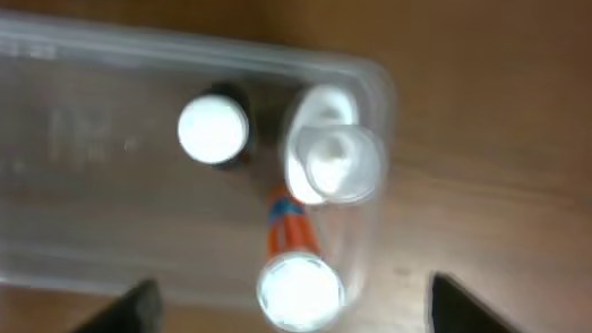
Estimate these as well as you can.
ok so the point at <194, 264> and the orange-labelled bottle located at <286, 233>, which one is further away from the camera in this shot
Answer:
point at <194, 264>
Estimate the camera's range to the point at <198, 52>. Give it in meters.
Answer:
0.266
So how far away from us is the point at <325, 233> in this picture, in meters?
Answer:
0.296
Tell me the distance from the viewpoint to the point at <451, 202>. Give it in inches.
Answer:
11.8
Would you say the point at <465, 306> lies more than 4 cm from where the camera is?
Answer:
yes
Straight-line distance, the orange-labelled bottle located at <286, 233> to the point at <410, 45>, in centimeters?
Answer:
17.7
